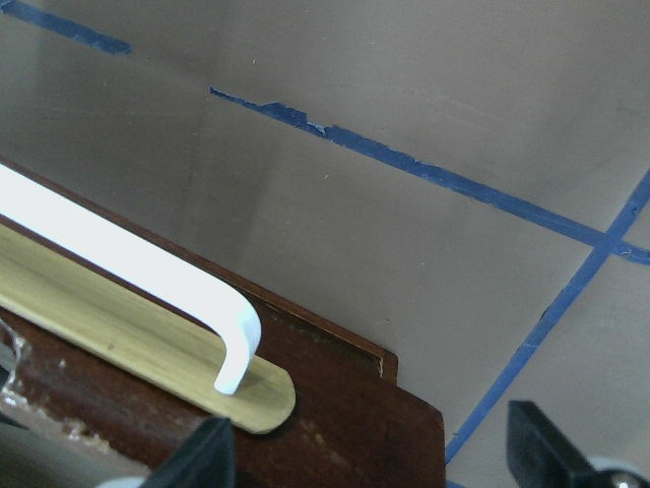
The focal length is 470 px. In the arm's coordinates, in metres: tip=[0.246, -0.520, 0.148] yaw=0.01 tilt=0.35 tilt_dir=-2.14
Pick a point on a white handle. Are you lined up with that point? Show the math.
White handle: pixel (33, 205)
Going straight down, the gripper lands at: (392, 241)
Gap right in the image: about -0.111 m
Gap up in the image: about 0.068 m
Image right, in the arm's axes = (cos(yaw), sin(yaw)) = (cos(0.01), sin(0.01)) = (1.000, 0.010)
Image up, in the arm's axes = (-sin(yaw), cos(yaw)) = (-0.010, 1.000)
Move = gap right * image right + gap up * image up = -0.111 * (1.000, 0.010) + 0.068 * (-0.010, 1.000) = (-0.112, 0.067) m
New position = tip + move = (0.246, -0.520) + (-0.112, 0.067) = (0.134, -0.453) m
Length of the move = sqrt((-0.112)^2 + 0.067^2) = 0.131 m
Lined up (within 0.02 m)? 0.131 >= 0.02, so no
